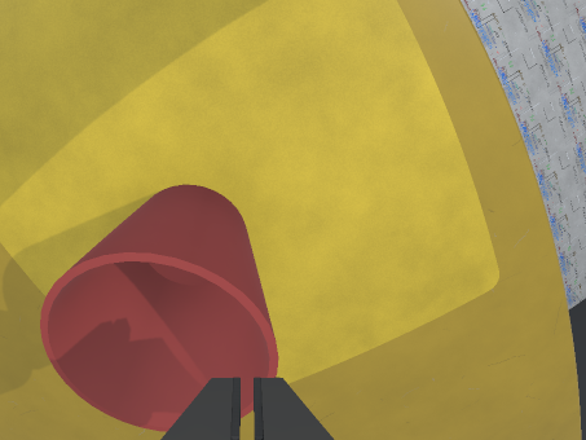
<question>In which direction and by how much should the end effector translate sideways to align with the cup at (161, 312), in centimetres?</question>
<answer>left: 4.3</answer>
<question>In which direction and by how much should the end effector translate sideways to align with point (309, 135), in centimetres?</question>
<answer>right: 2.9</answer>
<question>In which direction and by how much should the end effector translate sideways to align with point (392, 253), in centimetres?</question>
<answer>right: 7.9</answer>
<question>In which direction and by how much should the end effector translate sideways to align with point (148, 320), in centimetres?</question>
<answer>left: 4.8</answer>
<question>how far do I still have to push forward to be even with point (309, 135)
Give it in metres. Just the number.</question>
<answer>0.111</answer>
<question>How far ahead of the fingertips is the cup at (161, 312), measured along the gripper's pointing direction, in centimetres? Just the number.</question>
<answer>9.5</answer>
